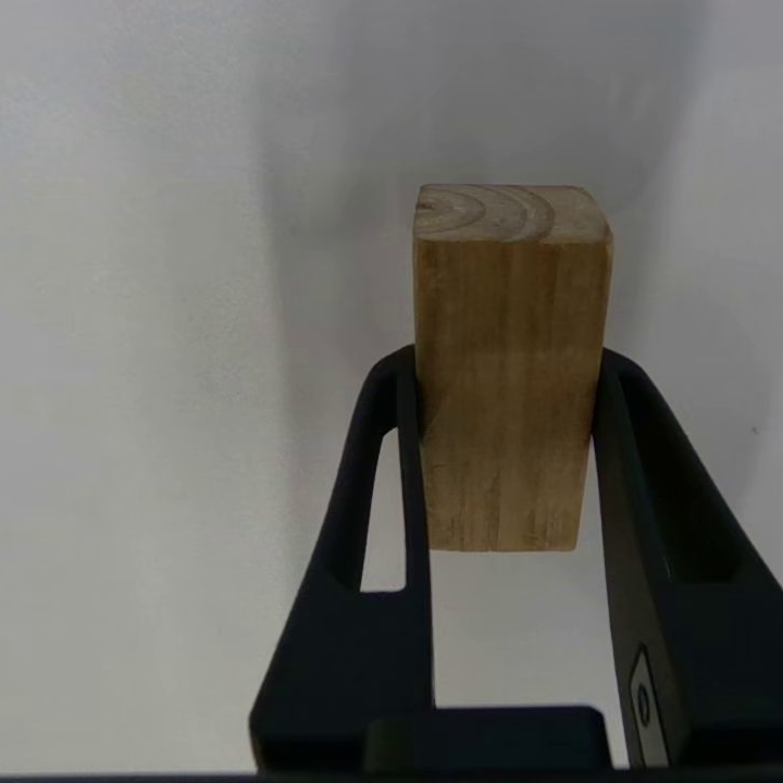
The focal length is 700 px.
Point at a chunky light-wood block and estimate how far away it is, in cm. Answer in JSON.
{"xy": [508, 271], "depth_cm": 10.1}
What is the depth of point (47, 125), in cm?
11.8
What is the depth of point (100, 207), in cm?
12.6
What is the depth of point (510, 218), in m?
0.107
